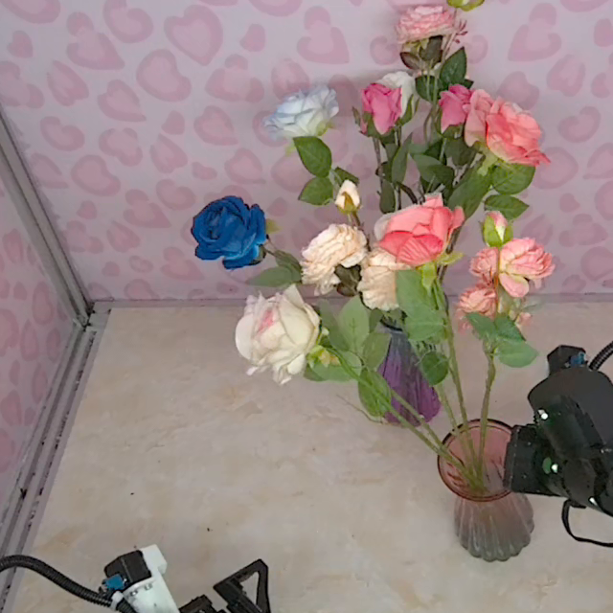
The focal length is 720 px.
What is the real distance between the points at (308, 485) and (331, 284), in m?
0.405
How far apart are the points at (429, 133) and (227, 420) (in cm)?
51.4
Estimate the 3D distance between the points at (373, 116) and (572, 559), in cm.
61.0
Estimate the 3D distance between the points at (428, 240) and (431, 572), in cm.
47.2
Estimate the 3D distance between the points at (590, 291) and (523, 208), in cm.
48.3
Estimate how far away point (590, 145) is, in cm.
104.8
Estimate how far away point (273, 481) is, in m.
1.021
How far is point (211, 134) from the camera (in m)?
1.027
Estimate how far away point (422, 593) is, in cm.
90.8
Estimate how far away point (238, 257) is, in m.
0.726
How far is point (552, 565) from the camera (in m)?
0.928
